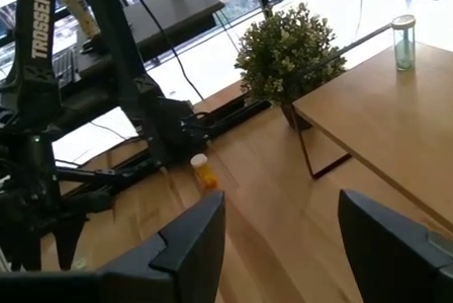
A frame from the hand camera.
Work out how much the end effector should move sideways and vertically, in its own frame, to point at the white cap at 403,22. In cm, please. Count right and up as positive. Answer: 16.1, 5.7
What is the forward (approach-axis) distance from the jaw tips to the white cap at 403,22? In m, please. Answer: 0.310
